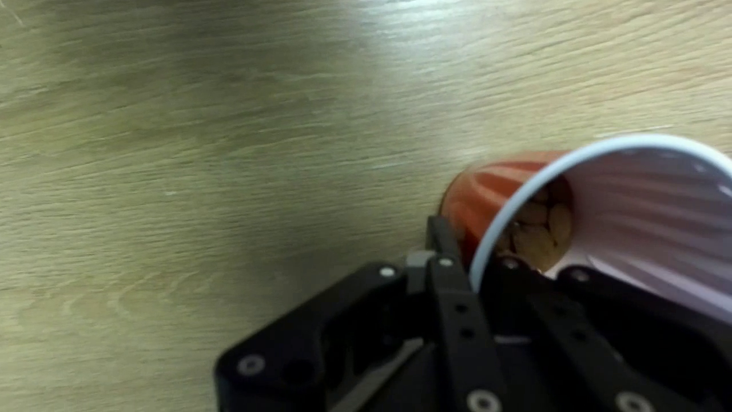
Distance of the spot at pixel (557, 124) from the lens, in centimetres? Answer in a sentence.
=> Relative to the camera, the spot at pixel (557, 124) sits at a depth of 22.5cm.
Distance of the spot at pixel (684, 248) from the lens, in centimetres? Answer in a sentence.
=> Relative to the camera, the spot at pixel (684, 248) sits at a depth of 15.8cm.
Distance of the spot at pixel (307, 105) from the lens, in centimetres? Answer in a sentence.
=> Relative to the camera, the spot at pixel (307, 105) sits at a depth of 22.2cm.
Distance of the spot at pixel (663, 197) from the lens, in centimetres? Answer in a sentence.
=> Relative to the camera, the spot at pixel (663, 197) sits at a depth of 15.7cm.
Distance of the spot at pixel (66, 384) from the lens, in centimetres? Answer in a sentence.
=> Relative to the camera, the spot at pixel (66, 384) sits at a depth of 25.7cm.
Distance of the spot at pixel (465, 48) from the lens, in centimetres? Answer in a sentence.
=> Relative to the camera, the spot at pixel (465, 48) sits at a depth of 21.7cm.
